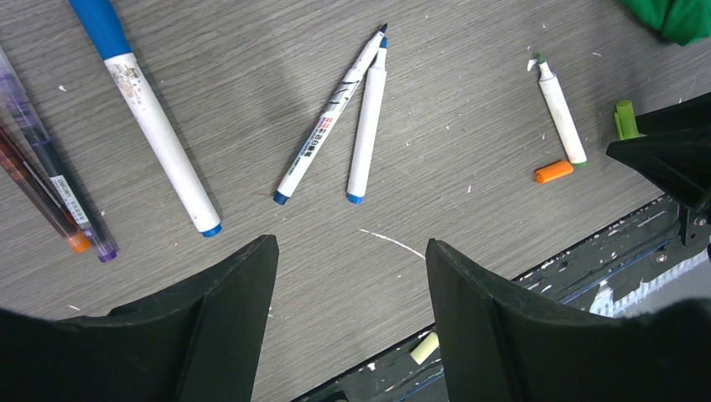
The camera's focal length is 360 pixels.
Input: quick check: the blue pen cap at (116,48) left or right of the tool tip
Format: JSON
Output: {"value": "left"}
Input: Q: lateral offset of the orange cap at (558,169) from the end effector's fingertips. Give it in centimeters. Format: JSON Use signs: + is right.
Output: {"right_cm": 17.8}
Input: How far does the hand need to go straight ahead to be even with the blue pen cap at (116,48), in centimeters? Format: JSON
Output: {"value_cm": 9.4}
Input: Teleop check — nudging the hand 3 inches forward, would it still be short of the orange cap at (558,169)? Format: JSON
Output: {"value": true}
